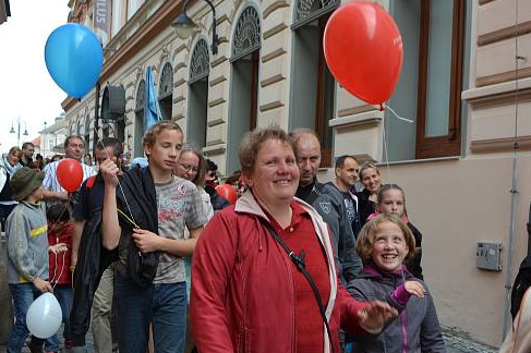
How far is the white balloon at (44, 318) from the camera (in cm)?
545.7
